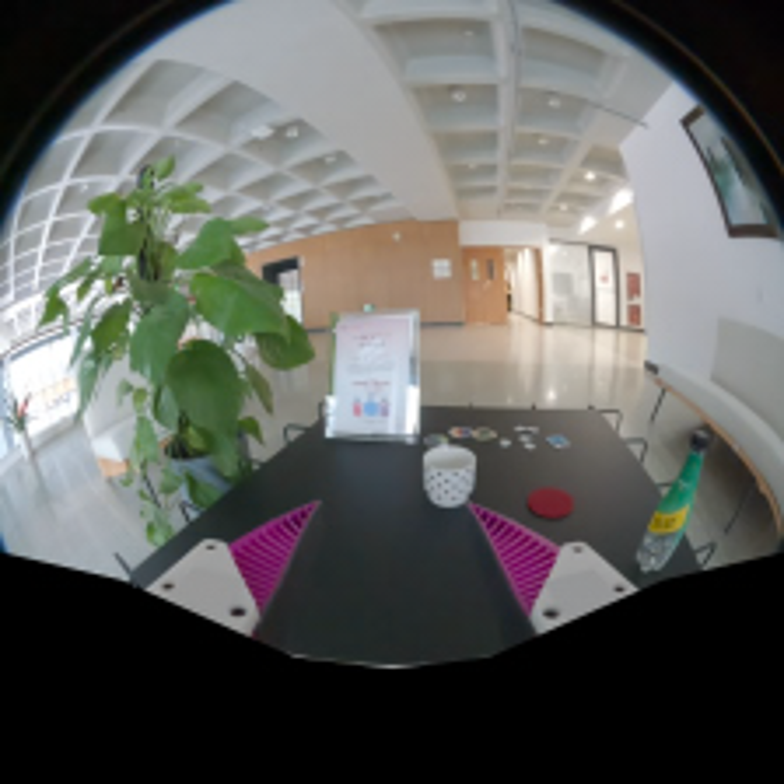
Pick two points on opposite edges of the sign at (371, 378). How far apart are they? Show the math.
Real size ≈ 22.1 cm
Edge pixels: (334, 378), (418, 378)
Apparent size = 418 − 334 = 84 px
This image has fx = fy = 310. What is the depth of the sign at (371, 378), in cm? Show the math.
Depth = focal length × real size ÷ apparent size = 310 × 22.1 ÷ 84 = 81.6 cm
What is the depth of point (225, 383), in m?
0.64
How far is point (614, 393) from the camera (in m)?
2.25
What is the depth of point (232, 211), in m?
4.53
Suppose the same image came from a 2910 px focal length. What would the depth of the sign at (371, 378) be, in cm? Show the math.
Depth = focal length × real size ÷ apparent size = 2910 × 22.1 ÷ 84 = 765.6 cm
